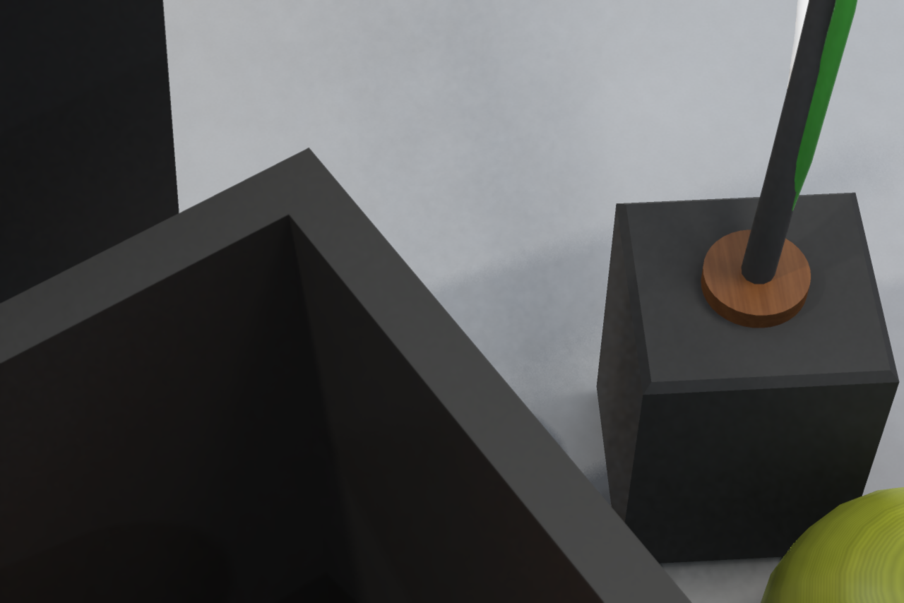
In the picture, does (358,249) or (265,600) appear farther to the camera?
(265,600)

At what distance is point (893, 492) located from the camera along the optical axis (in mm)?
455

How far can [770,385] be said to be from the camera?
44.9 cm

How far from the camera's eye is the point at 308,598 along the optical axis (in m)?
0.48

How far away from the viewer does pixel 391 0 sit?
63.4 cm

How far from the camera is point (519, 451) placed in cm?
33.5

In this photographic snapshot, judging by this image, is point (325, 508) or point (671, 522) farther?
point (671, 522)

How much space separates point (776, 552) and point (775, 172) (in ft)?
0.40

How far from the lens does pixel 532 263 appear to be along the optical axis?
57.2cm

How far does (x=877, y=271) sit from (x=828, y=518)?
0.434ft

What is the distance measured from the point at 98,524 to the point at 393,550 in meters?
0.06

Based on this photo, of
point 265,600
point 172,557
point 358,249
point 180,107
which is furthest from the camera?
point 180,107

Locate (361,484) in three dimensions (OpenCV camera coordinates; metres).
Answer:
(-0.019, 0.038, 0.411)

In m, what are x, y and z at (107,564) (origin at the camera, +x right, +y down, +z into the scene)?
(-0.071, 0.055, 0.414)

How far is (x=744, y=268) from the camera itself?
457mm

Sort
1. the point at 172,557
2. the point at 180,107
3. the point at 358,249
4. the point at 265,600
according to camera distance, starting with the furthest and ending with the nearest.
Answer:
1. the point at 180,107
2. the point at 265,600
3. the point at 172,557
4. the point at 358,249

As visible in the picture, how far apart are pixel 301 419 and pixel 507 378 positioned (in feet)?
0.45

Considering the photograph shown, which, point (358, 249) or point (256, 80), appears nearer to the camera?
point (358, 249)

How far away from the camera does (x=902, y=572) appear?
0.43 m

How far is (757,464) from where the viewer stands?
18.74 inches

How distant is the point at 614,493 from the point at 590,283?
76mm

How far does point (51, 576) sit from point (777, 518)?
187 mm

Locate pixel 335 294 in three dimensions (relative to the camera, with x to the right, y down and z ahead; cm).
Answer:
(-2.1, -0.1, 36.4)
